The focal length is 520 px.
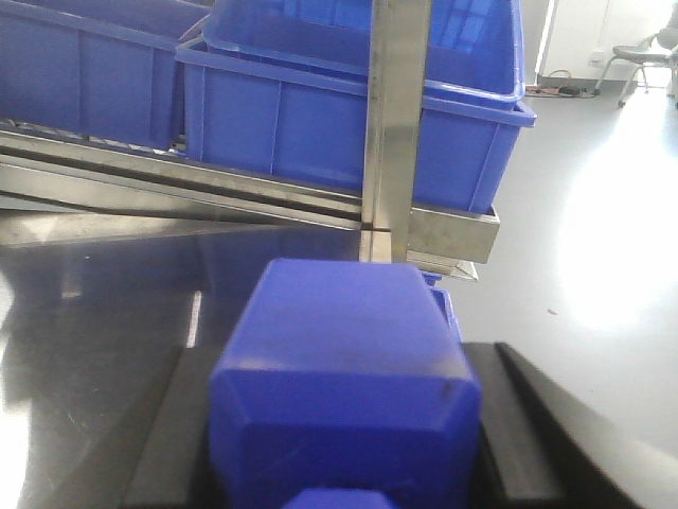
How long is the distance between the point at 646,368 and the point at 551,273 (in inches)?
20.28

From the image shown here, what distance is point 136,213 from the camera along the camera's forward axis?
2.365ft

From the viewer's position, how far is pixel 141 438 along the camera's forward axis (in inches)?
3.17

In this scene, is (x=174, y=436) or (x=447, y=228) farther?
(x=447, y=228)

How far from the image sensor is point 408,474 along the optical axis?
0.074m

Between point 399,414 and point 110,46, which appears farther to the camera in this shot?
point 110,46

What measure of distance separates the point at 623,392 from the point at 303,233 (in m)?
1.210

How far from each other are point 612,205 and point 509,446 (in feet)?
9.021

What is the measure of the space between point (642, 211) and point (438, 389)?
108.12 inches

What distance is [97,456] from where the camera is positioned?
0.078 meters

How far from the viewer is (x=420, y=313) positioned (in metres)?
0.098

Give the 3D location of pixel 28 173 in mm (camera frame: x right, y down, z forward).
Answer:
(-408, -82, 699)

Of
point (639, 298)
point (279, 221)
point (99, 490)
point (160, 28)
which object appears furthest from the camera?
point (639, 298)

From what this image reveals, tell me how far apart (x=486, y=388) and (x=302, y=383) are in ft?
0.123

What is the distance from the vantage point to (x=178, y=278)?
0.576 metres

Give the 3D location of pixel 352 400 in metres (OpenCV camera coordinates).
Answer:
(0.002, 0.023, 0.073)

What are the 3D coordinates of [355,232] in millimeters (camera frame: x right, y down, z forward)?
(24, -4, 683)

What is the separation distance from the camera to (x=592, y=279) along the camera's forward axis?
6.362 feet

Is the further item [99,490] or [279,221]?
[279,221]

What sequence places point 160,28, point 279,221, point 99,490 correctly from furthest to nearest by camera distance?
1. point 160,28
2. point 279,221
3. point 99,490

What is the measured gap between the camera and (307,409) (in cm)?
7.3

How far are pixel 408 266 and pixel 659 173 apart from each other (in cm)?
324.3

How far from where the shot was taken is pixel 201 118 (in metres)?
0.727
